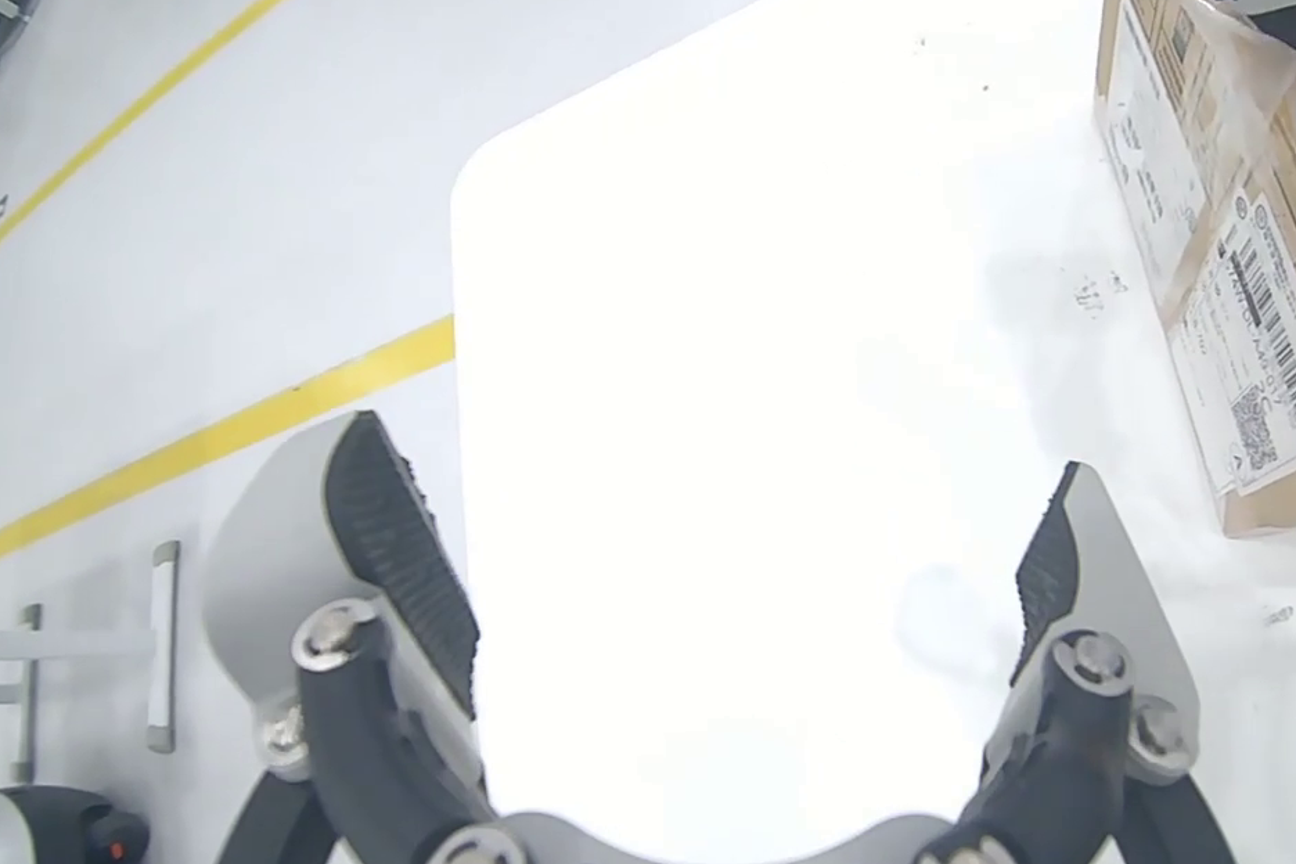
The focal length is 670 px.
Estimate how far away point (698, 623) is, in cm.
37.5
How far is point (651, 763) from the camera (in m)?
0.37
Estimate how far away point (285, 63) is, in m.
1.82
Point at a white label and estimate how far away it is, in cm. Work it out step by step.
Pixel: (1246, 341)
Edge pixels: (1216, 243), (1288, 474)
Size in the image = √((1288 − 1216)² + (474 − 243)²) = 242 px
Actual size ≈ 8.0 cm
Depth = focal length × actual size / size in the image = 670 × 8.0 / 242 = 22.1 cm
